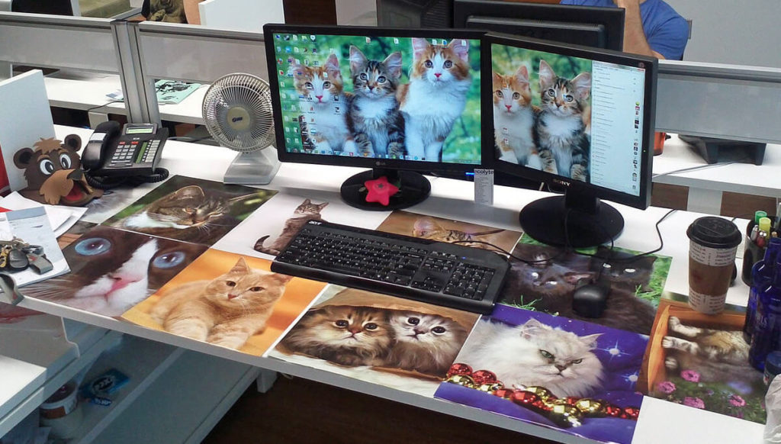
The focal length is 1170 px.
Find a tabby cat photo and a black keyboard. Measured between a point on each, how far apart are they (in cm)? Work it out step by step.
Tabby cat photo: at (380, 333), depth: about 204.7 cm
Black keyboard: at (395, 265), depth: about 219.9 cm
Gap in the image plane: about 11.7 cm
Depth gap = 219.9 - 204.7 = 15.2 cm
Straight-line distance = sqrt(gap in the image plane^2 + depth gap^2) = sqrt(11.7^2 + 15.2^2) = 19.2 cm
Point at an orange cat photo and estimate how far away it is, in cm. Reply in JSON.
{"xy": [227, 303], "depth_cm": 214.8}
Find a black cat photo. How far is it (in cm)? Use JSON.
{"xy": [573, 268], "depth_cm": 219.8}
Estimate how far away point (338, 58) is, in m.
2.385
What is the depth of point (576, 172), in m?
2.254
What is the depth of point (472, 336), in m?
2.018
